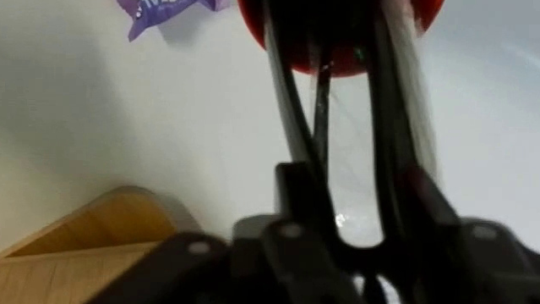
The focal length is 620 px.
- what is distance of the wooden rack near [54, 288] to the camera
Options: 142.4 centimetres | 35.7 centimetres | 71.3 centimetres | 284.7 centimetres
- 35.7 centimetres
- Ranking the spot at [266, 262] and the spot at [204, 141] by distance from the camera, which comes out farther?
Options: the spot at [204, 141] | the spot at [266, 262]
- the spot at [204, 141]
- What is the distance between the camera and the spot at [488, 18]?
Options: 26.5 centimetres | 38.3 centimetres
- 38.3 centimetres
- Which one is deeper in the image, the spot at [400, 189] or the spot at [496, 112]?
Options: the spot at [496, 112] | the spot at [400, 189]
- the spot at [496, 112]
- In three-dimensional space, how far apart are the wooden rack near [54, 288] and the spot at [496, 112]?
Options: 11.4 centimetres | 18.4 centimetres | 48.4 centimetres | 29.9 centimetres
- 29.9 centimetres
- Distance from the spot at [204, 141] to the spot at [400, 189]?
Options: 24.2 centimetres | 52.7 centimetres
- 24.2 centimetres
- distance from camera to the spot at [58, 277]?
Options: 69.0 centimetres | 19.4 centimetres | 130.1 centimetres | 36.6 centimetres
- 36.6 centimetres
